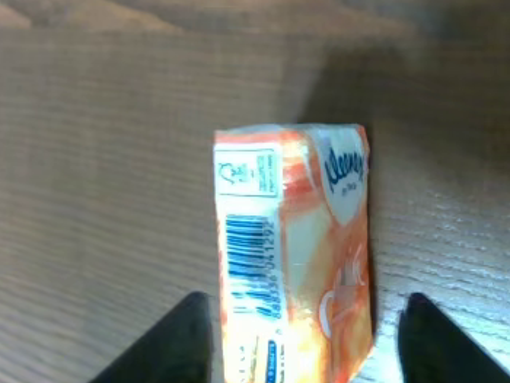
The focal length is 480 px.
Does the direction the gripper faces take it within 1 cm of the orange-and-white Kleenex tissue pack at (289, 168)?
No.

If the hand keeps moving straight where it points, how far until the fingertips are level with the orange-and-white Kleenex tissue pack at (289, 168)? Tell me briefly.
Approx. 1.9 cm.

